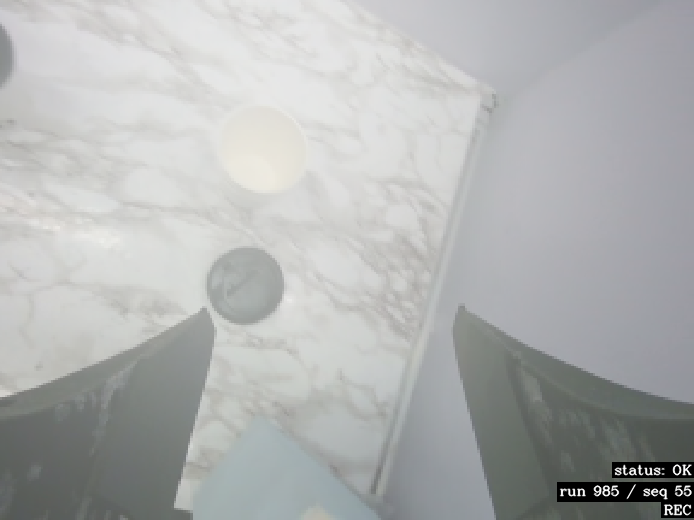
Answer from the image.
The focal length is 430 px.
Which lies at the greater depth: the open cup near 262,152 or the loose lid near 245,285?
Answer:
the loose lid
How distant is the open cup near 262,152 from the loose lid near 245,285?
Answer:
6.6 inches
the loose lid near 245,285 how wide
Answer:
3.6 inches
